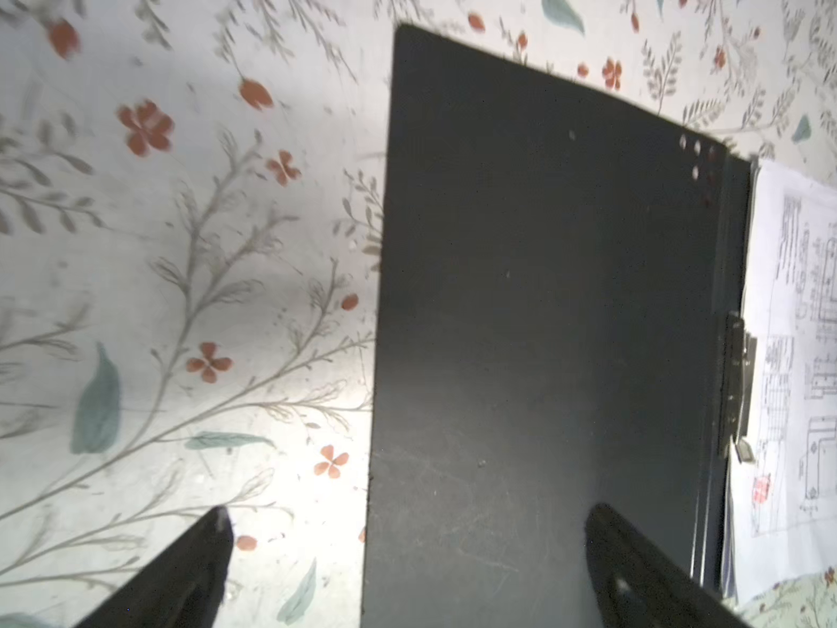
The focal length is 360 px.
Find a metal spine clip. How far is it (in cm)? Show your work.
Location: (740, 343)
Endpoints: (736, 456), (738, 316)
Size in the image = √((738 - 736)² + (456 - 316)²) = 140 px
True size ≈ 9.6 cm
Distance = focal length × true size / size in the image = 360 × 9.6 / 140 = 24.7 cm
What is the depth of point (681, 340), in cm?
23.5
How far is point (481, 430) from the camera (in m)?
0.177
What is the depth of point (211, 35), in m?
0.131
